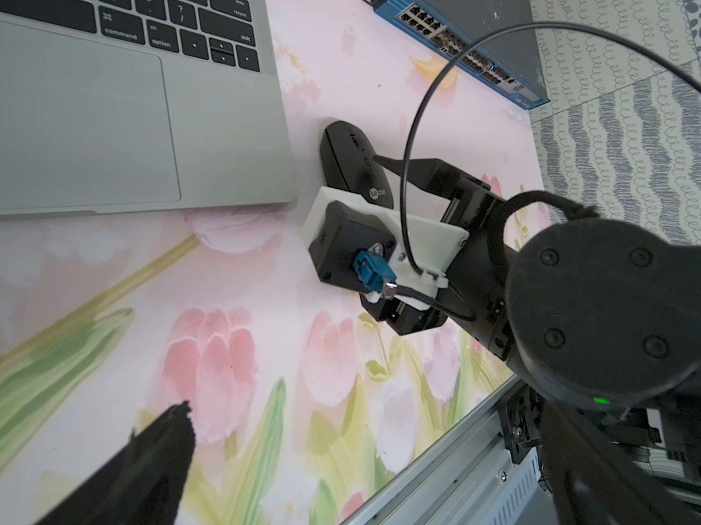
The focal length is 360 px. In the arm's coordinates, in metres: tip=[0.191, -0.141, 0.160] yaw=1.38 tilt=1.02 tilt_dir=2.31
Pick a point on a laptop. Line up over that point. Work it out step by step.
Laptop: at (68, 74)
Going straight down, the gripper lands at: (173, 373)
Offset right in the image ≈ -0.073 m
Offset up in the image ≈ 0.141 m
Image right, in the arm's axes = (cos(yaw), sin(yaw)) = (cos(1.38), sin(1.38)) = (0.190, 0.982)
Image up, in the arm's axes = (-sin(yaw), cos(yaw)) = (-0.982, 0.190)
Move = offset right × image right + offset up × image up = -0.073 × (0.190, 0.982) + 0.141 × (-0.982, 0.190) = (-0.152, -0.045) m
Target = tip + move = (0.191, -0.141) + (-0.152, -0.045) = (0.039, -0.186) m
Length of the move = √((-0.152)² + (-0.045)²) = 0.159 m
Lined up already (within 0.02 m)? 0.159 ≥ 0.02, so no
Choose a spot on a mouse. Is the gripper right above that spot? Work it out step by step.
Mouse: at (354, 175)
Going straight down, the gripper lands at: (173, 373)
Offset right in the image ≈ 0.112 m
Offset up in the image ≈ 0.137 m
Image right, in the arm's axes = (cos(yaw), sin(yaw)) = (cos(1.38), sin(1.38)) = (0.190, 0.982)
Image up, in the arm's axes = (-sin(yaw), cos(yaw)) = (-0.982, 0.190)
Move = offset right × image right + offset up × image up = 0.112 × (0.190, 0.982) + 0.137 × (-0.982, 0.190) = (-0.113, 0.136) m
Target = tip + move = (0.191, -0.141) + (-0.113, 0.136) = (0.078, -0.005) m
Length of the move = √((-0.113)² + 0.136²) = 0.177 m
Lined up (within 0.02 m)? 0.177 ≥ 0.02, so no
